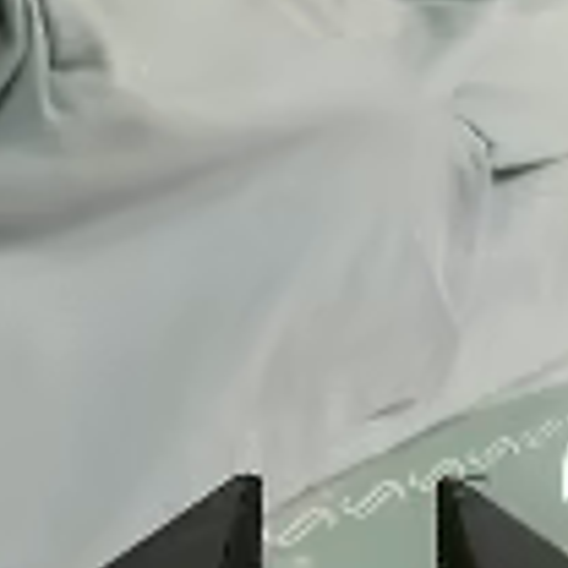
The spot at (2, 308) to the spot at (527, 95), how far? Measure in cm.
21.1 cm.
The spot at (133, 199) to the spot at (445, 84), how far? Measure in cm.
12.6 cm.
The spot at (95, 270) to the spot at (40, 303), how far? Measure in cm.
1.6 cm.
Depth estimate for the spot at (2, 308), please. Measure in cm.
29.4 cm.
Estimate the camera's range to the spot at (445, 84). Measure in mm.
400 mm.
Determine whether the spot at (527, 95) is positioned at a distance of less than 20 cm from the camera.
Nope.
